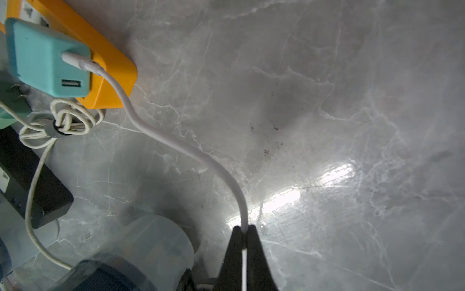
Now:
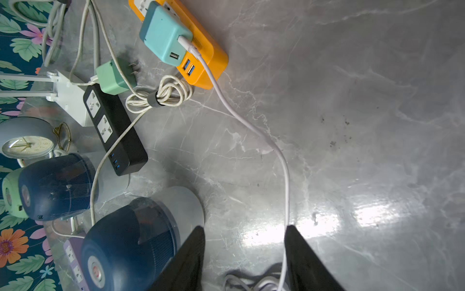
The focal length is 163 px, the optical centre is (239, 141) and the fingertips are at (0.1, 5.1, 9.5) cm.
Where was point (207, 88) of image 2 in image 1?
[118, 107]
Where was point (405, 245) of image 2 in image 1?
[345, 238]
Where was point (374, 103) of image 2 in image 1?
[298, 105]
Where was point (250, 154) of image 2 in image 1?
[187, 176]
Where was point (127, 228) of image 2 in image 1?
out of view
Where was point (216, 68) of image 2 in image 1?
[124, 81]
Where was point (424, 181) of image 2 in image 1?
[352, 177]
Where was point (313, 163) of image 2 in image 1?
[251, 175]
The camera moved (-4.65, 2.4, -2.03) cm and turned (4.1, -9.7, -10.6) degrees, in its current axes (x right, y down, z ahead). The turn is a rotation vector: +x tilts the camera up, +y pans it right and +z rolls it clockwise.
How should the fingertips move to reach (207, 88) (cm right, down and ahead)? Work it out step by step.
Same point in image 1: (118, 107)
Lens distortion: small
Corrected for the turn = (118, 107) rotated by (-4.1, 9.7, 10.6) degrees = (164, 105)
Disparity in x = 164 - 207 = -43 px
Pixels from centre = 164 - 239 = -75 px
Depth = (focal length · move right - pixels from centre · move ahead) / disparity = (163 · (-4.65) - (-75) · (-2.03)) / (-43) = (-757.95 - 152.25) / (-43) = -910.2 / (-43) = 21.2 cm
Right of the camera ≈ -4.2 cm
Down from the camera ≈ -6.5 cm
From the fingertips = (right, down, depth) - fingertips = (-4.2, -6.5, 21.2) - (0.1, 5.1, 9.5) = (-4.3, -11.6, 11.7) cm
Between the fingers? no
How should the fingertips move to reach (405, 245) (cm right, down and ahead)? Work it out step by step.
Same point in image 1: (345, 238)
Lens distortion: small
Corrected for the turn = (345, 238) rotated by (-4.1, 9.7, 10.6) degrees = (371, 294)
Disparity in y = 294 - 245 = 49 px
Pixels from centre = 294 - 141 = 153 px
Depth = (focal length · move down - pixels from centre · move ahead) / disparity = (163 · 2.4 - 153 · (-2.03)) / 49 = (391.2 - (-310.59)) / 49 = 701.79 / 49 = 14.3 cm
Right of the camera ≈ 14.5 cm
Down from the camera ≈ 8.6 cm
From the fingertips = (right, down, depth) - fingertips = (14.5, 8.6, 14.3) - (0.1, 5.1, 9.5) = (14.4, 3.5, 4.8) cm
Between the fingers? no
